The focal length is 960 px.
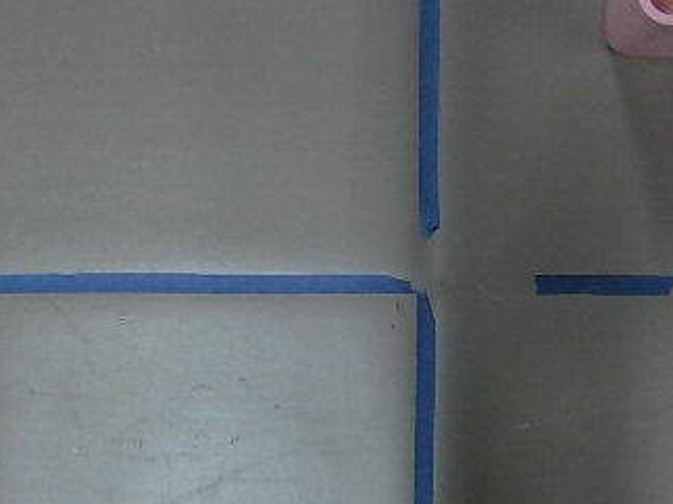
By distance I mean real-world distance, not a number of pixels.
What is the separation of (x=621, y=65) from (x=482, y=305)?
140 mm

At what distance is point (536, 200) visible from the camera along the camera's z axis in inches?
19.64

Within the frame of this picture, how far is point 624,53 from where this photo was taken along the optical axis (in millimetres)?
489

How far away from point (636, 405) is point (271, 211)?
21.6 cm

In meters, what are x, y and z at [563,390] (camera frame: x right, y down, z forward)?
(0.119, 0.073, 0.499)

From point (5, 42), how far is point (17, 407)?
0.191 m

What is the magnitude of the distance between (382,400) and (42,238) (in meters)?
0.198

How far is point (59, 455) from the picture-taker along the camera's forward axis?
0.517 metres

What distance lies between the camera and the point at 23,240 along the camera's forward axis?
0.516 metres

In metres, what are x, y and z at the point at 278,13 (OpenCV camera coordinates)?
(-0.029, -0.121, 0.506)

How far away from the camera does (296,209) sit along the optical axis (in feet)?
1.663

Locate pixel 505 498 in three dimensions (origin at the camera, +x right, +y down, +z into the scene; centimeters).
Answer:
(9.0, 13.1, 50.1)

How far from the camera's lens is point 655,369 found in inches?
19.50

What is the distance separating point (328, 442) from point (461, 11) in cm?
23.3

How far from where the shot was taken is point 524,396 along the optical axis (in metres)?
0.500

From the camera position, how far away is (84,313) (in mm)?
515

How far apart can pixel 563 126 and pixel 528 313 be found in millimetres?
97

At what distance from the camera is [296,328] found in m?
0.507
